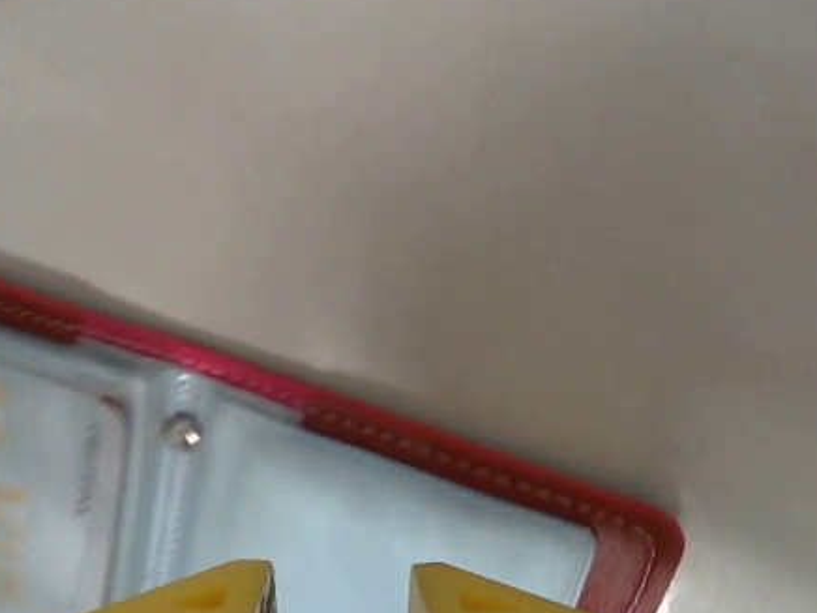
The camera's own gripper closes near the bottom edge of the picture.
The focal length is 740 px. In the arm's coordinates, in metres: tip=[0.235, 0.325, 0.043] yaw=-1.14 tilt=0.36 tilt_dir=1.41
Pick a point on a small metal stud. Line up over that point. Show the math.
Small metal stud: pixel (182, 432)
Spot straight below the gripper: (390, 499)
Error right in the image ≈ -0.037 m
Error up in the image ≈ 0.007 m
Image right, in the arm's axes = (cos(yaw), sin(yaw)) = (cos(-1.14), sin(-1.14)) = (0.418, -0.909)
Image up, in the arm's axes = (-sin(yaw), cos(yaw)) = (0.909, 0.418)
Move = error right × image right + error up × image up = -0.037 × (0.418, -0.909) + 0.007 × (0.909, 0.418) = (-0.009, 0.037) m
Target = tip + move = (0.235, 0.325) + (-0.009, 0.037) = (0.226, 0.362) m
Length of the move = √((-0.009)² + 0.037²) = 0.038 m
Lined up to begin with (within 0.02 m)? 0.038 ≥ 0.02, so no
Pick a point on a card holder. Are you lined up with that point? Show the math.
Card holder: pixel (486, 463)
Spot straight below the gripper: (390, 499)
Error right in the image ≈ 0.015 m
Error up in the image ≈ 0.008 m
Image right, in the arm's axes = (cos(yaw), sin(yaw)) = (cos(-1.14), sin(-1.14)) = (0.418, -0.909)
Image up, in the arm's axes = (-sin(yaw), cos(yaw)) = (0.909, 0.418)
Move = error right × image right + error up × image up = 0.015 × (0.418, -0.909) + 0.008 × (0.909, 0.418) = (0.014, -0.010) m
Target = tip + move = (0.235, 0.325) + (0.014, -0.010) = (0.249, 0.315) m
Length of the move = √(0.014² + (-0.010)²) = 0.017 m
Lined up (within 0.02 m)? 0.017 < 0.02, so yes
